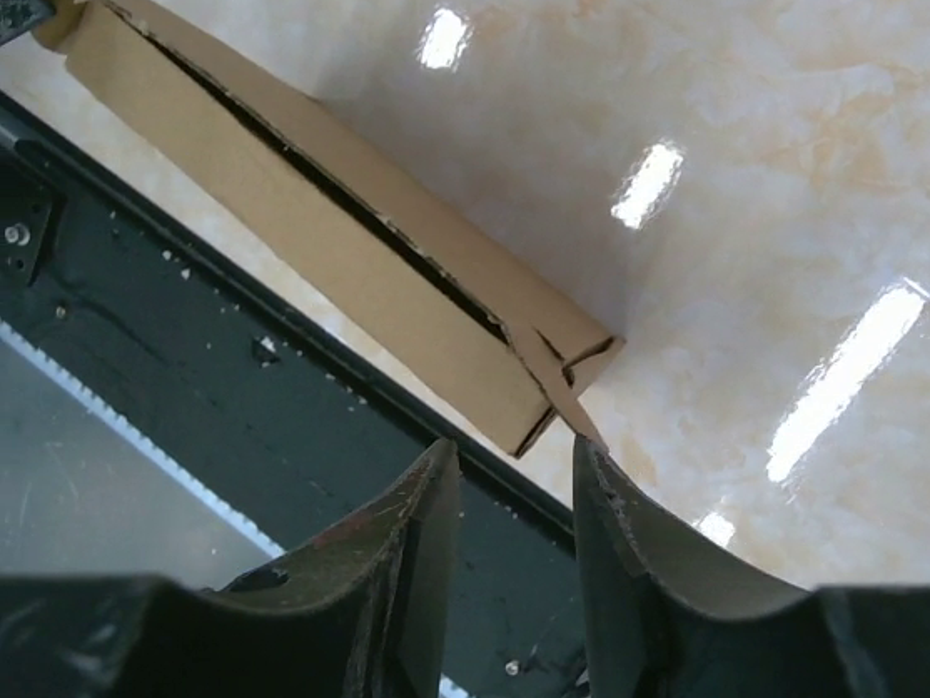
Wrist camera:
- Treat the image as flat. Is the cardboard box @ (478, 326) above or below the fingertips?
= above
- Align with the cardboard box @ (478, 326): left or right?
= left
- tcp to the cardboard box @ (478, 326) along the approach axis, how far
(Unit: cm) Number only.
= 4.8
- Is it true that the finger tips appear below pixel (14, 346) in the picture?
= yes
